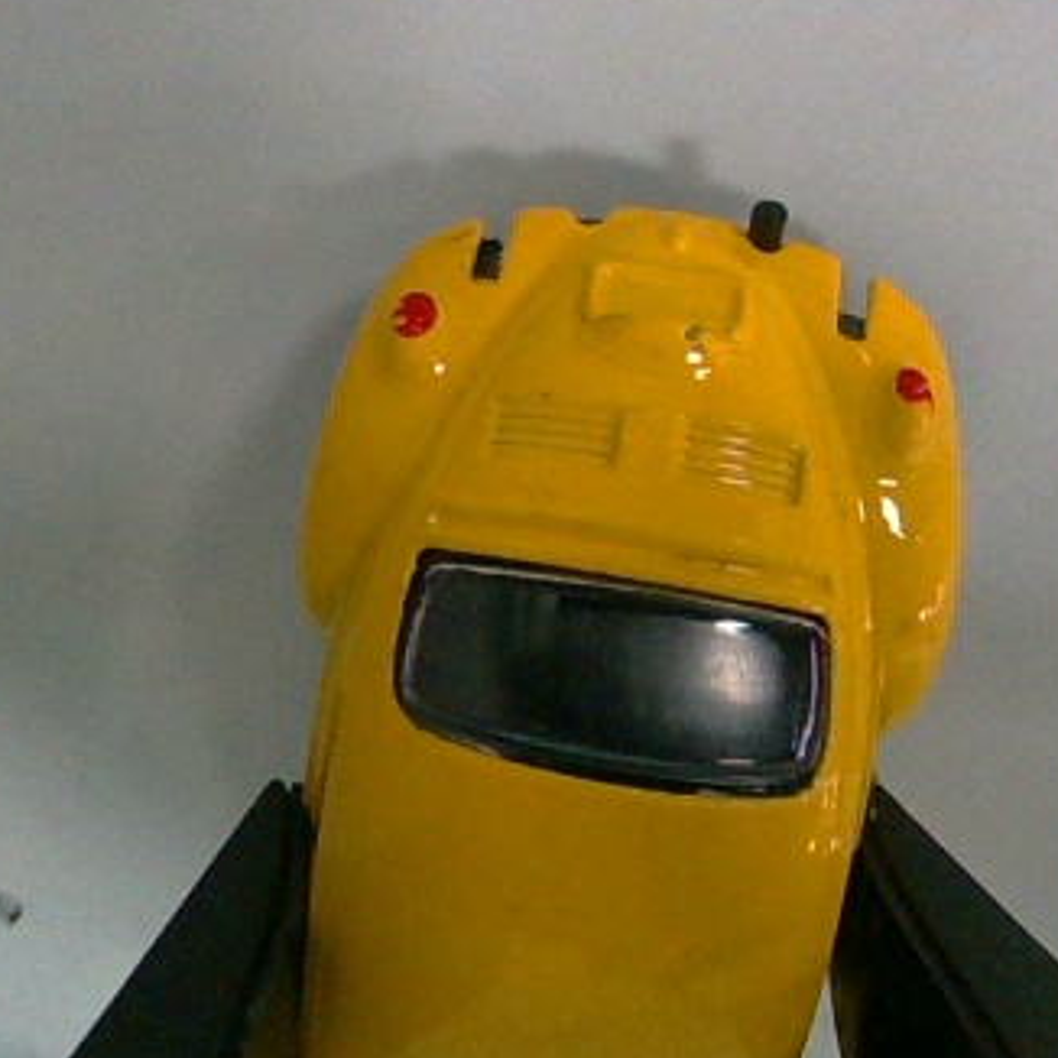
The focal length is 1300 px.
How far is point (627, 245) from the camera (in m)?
0.084
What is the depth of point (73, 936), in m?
0.153
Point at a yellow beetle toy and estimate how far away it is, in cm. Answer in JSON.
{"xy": [637, 465], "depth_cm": 7.8}
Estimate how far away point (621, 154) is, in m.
0.099
